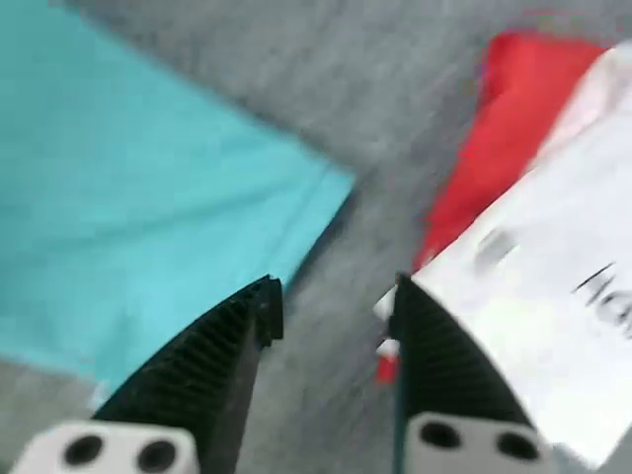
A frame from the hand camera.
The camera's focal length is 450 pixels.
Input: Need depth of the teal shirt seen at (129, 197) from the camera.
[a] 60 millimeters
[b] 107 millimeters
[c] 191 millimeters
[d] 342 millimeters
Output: [c]
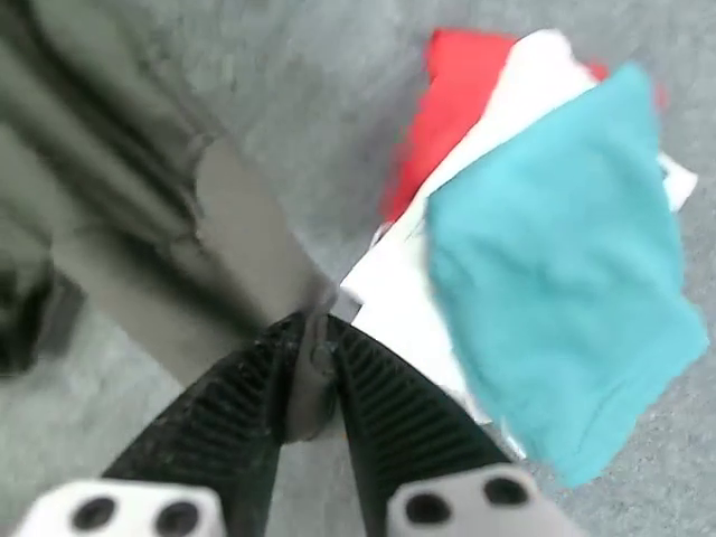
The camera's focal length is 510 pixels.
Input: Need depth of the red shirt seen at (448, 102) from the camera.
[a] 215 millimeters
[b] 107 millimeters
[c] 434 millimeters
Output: [a]
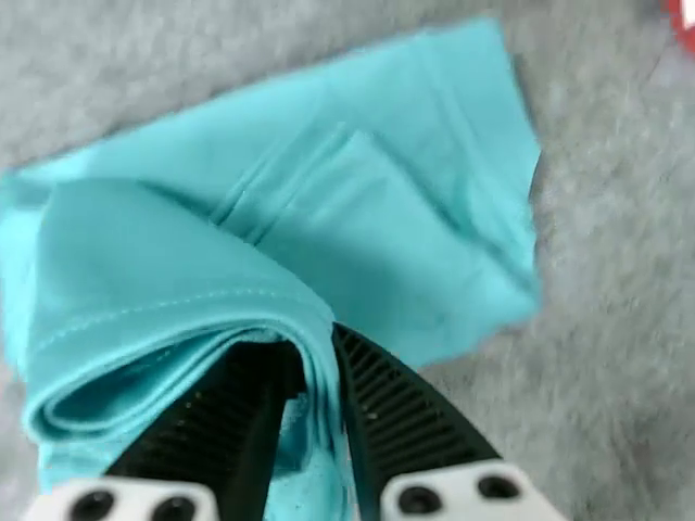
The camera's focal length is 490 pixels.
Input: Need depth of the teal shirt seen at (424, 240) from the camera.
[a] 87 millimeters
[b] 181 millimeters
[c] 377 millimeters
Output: [b]
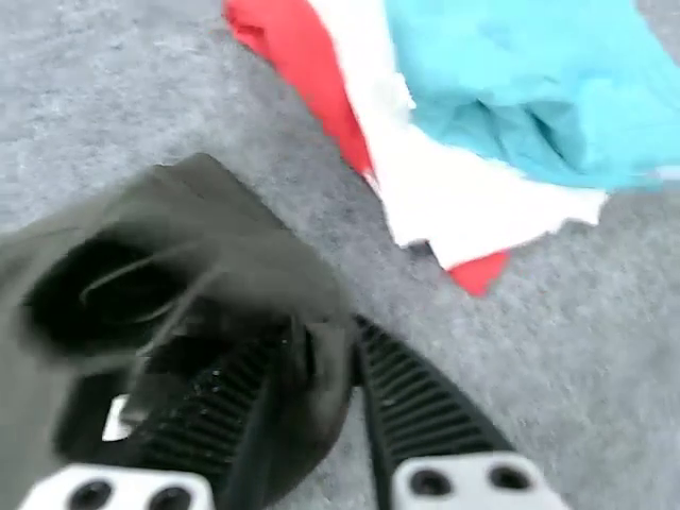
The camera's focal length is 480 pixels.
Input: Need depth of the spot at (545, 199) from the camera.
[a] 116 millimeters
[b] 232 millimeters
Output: [b]
